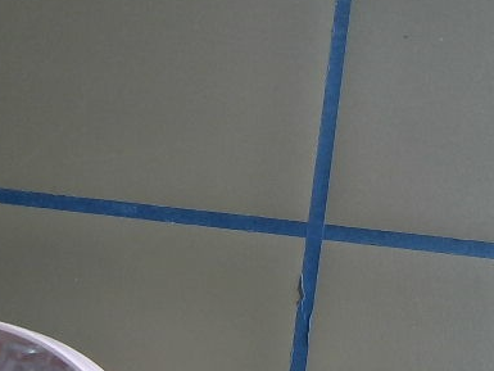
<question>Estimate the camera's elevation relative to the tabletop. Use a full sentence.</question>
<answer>The camera is 37.7 cm above the tabletop.</answer>
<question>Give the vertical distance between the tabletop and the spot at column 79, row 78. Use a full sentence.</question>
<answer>The spot at column 79, row 78 is 0.0 cm above the tabletop.</answer>
